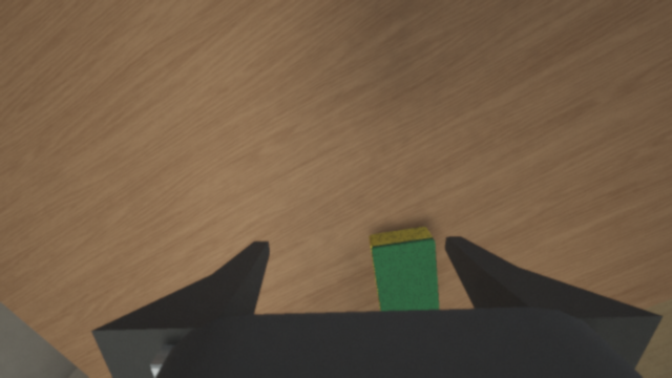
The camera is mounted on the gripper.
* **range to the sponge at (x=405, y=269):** 0.303 meters
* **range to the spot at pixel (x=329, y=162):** 0.298 meters
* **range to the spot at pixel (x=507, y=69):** 0.267 meters
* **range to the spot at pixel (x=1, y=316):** 1.202 meters
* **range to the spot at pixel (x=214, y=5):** 0.252 meters
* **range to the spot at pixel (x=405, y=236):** 0.305 meters
